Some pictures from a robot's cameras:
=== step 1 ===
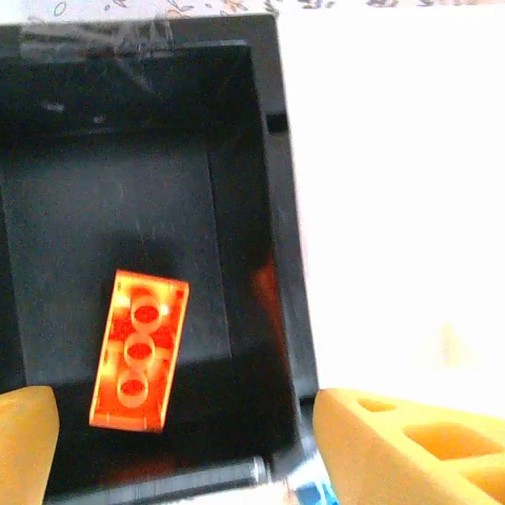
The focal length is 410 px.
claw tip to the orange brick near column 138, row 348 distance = 3.2 inches.
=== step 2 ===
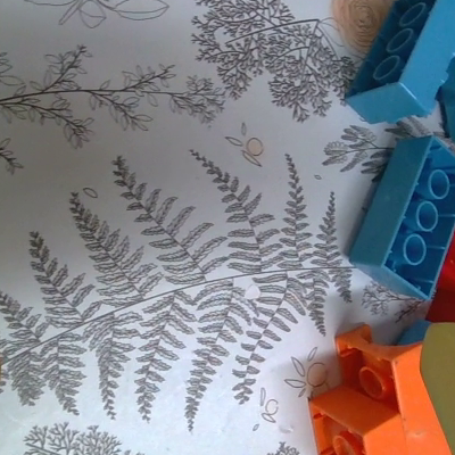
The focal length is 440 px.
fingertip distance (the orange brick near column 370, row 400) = 4.6 inches.
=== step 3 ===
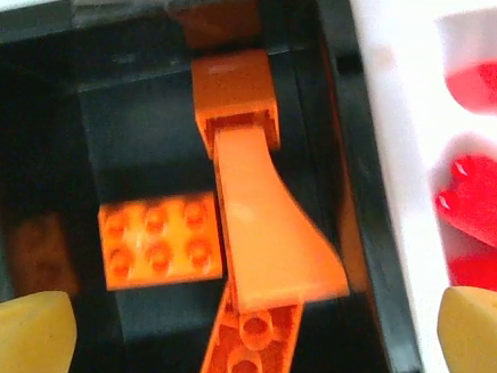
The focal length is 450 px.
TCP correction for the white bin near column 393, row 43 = Right: 1.5 inches and up: 1.7 inches.
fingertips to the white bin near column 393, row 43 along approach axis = 2.2 inches.
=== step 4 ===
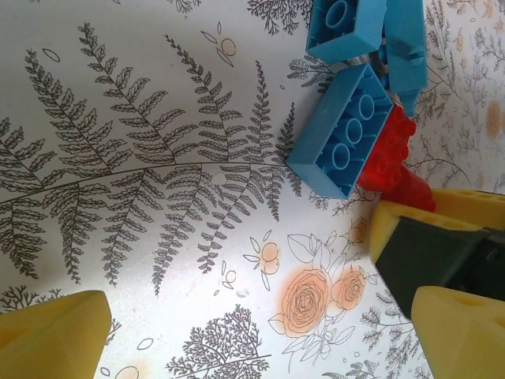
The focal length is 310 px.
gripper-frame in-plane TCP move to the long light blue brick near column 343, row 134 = Right: 1.6 inches and up: 1.2 inches.
